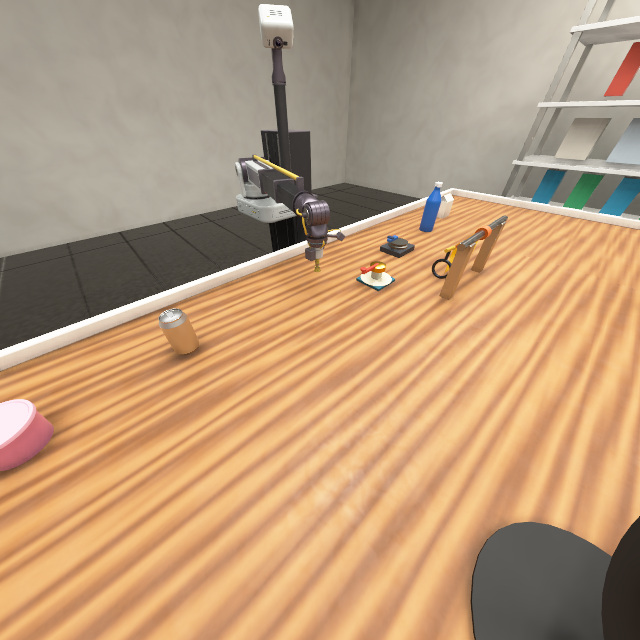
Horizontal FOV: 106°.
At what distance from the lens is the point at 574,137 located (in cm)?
234.9

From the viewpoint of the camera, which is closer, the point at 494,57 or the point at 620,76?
the point at 620,76

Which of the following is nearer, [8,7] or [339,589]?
[339,589]

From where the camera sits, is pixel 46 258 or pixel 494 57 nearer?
pixel 46 258

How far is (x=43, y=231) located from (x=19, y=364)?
12.553ft

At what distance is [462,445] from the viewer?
1.558 ft

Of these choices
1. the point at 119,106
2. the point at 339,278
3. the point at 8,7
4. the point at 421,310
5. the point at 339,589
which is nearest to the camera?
the point at 339,589

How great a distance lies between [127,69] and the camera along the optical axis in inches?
112.94

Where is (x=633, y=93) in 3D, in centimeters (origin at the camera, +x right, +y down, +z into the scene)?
(354.0, -255.8, 269.1)

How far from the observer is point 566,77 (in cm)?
296.5

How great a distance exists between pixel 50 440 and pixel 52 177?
4.088m

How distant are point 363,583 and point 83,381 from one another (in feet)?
2.401

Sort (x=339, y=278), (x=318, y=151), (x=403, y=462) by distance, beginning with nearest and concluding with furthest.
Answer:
(x=403, y=462)
(x=339, y=278)
(x=318, y=151)

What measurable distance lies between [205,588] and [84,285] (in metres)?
3.131

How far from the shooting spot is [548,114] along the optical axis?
3.196m

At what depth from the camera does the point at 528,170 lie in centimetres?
292.2

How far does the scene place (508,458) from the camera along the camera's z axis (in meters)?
0.457

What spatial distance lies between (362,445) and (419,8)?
20.056 feet

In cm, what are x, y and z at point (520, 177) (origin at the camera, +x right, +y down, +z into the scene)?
(308.2, -219.1, 366.3)

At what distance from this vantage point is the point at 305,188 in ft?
4.723

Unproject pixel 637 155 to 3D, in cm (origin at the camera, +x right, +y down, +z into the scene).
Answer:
(285.1, -147.7, 213.9)

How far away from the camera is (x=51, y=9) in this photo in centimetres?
237.2

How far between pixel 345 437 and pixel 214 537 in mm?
265
